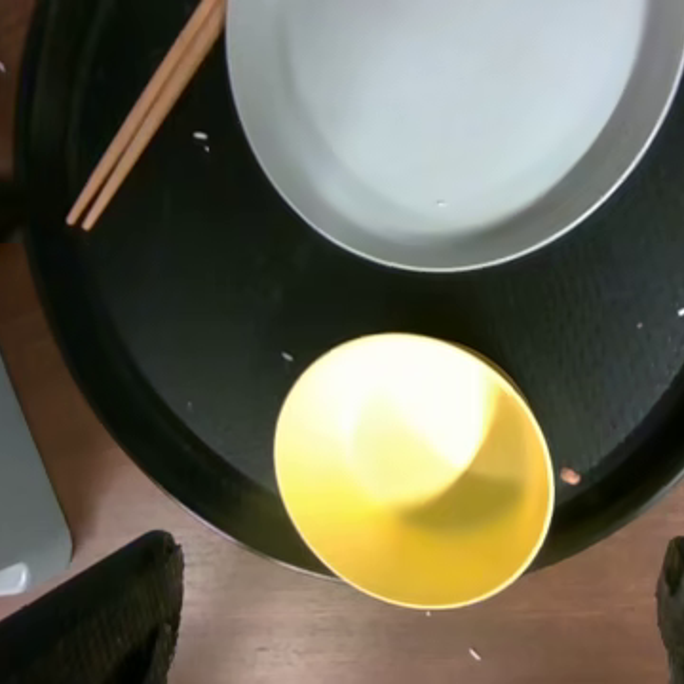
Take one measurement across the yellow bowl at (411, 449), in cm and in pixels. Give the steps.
True size ≈ 11.9 cm
Opposite edges: (311, 366), (519, 574)
Size in pixels = √((519 − 311)² + (574 − 366)²) = 294 px
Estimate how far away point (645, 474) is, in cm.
25.8
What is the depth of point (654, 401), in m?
0.261
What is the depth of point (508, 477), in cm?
27.9
